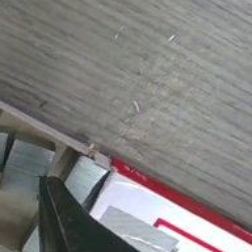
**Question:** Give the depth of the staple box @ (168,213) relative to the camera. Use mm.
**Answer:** 156mm

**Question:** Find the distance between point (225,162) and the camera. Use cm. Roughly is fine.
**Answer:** 17cm

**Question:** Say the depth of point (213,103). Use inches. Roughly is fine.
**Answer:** 6in

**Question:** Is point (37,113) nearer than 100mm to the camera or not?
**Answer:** no

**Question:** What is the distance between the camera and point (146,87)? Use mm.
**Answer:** 155mm

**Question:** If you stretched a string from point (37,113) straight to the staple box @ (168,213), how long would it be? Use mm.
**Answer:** 48mm

